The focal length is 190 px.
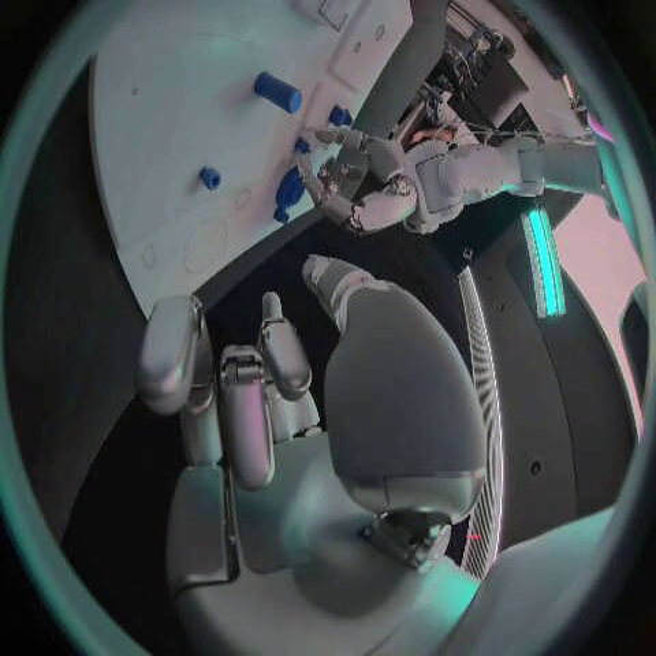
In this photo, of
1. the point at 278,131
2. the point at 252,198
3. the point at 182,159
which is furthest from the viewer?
the point at 252,198

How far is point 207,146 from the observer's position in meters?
0.098

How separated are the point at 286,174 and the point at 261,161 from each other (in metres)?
0.069

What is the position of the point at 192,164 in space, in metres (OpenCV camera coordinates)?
(-0.098, -0.098, 0.097)

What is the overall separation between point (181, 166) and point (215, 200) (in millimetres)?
59

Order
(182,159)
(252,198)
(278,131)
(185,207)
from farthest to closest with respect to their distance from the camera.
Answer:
(252,198)
(278,131)
(185,207)
(182,159)

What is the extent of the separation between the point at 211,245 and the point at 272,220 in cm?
13.4

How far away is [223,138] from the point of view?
10.6cm

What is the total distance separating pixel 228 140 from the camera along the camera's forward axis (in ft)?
0.367

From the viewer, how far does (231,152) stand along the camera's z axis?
12.4cm

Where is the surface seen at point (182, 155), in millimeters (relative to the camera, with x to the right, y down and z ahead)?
(-99, -98, 85)

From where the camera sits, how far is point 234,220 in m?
0.199

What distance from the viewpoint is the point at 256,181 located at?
185mm

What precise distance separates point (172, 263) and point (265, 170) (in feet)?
0.447

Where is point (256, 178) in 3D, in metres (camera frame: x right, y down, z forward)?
(-0.078, -0.140, 0.182)

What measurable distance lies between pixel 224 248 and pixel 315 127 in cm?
18.4

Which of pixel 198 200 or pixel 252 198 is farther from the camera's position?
pixel 252 198

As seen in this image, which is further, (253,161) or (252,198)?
(252,198)

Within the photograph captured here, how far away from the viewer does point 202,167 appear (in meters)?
0.108

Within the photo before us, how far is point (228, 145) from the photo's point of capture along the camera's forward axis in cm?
11.6

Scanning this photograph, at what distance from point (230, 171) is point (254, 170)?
0.128 ft

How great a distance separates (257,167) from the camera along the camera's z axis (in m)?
0.170
